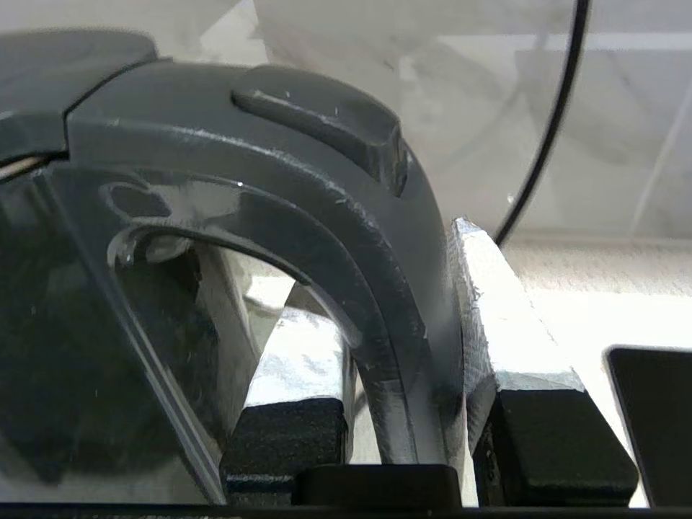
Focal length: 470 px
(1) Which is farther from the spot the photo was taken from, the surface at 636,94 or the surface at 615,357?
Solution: surface at 615,357
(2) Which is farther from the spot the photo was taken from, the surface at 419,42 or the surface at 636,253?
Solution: surface at 636,253
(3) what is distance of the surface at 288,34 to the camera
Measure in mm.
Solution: 276
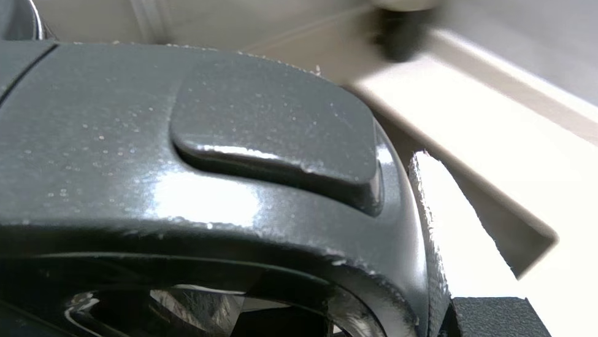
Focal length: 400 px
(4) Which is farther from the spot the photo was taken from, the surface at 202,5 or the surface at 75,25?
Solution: surface at 202,5
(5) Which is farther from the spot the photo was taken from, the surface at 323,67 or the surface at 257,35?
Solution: surface at 323,67
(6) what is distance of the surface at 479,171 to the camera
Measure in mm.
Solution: 511
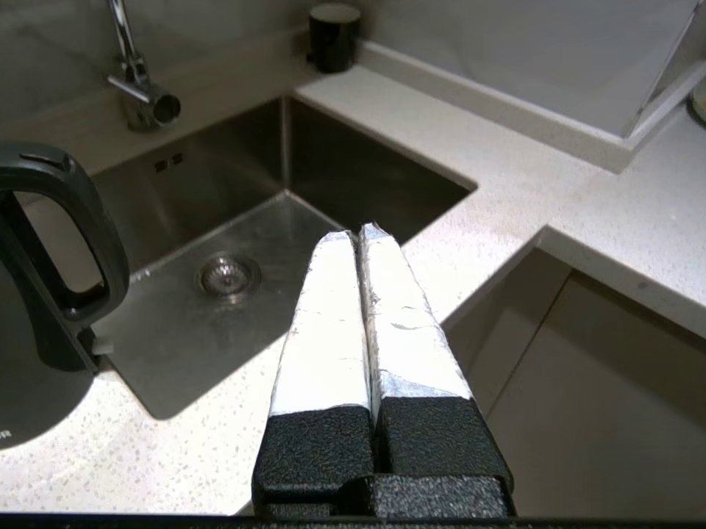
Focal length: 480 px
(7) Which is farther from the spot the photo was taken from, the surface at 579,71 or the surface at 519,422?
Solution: surface at 519,422
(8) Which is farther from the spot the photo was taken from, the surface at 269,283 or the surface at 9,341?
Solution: surface at 269,283
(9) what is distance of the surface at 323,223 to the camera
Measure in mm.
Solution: 886
